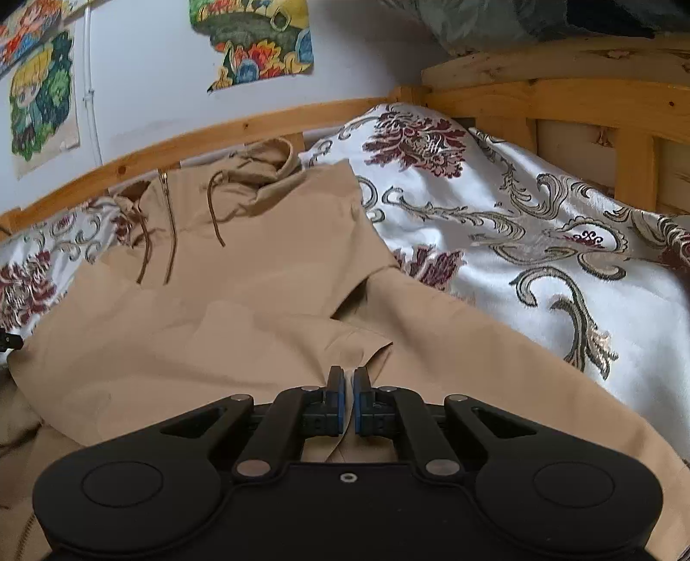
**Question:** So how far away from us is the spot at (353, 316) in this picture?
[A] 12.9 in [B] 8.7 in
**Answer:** B

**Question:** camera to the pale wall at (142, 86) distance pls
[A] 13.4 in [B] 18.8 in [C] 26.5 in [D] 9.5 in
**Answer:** B

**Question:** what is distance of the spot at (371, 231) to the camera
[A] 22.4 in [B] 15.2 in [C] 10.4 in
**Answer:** C

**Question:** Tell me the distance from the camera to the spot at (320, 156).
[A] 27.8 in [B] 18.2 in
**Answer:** B

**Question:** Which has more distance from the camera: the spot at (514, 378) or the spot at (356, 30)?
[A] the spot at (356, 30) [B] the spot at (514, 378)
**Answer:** A

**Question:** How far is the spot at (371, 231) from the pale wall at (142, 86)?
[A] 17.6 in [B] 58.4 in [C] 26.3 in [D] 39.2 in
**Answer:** C

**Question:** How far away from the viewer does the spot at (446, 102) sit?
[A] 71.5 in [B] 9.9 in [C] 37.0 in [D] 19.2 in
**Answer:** D

